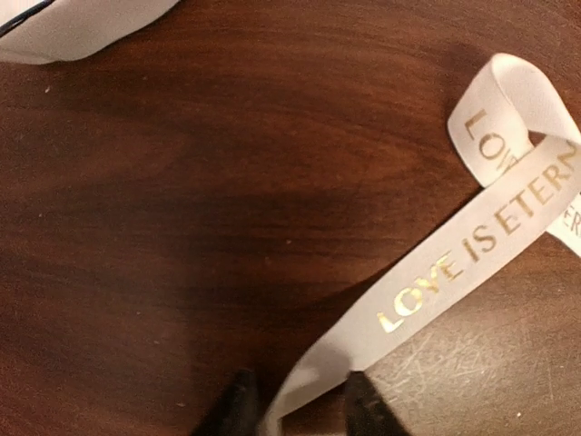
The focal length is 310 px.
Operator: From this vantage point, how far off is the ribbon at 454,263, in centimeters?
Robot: approx. 9.3 centimeters
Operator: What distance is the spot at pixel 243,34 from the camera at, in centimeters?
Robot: approx. 8.7 centimeters
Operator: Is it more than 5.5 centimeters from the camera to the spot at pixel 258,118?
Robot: yes
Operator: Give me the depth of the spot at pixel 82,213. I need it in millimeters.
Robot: approx. 88 millimeters
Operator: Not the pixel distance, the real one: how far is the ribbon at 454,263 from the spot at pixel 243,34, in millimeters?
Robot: approx. 105 millimeters
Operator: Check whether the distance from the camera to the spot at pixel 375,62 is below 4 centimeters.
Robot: no
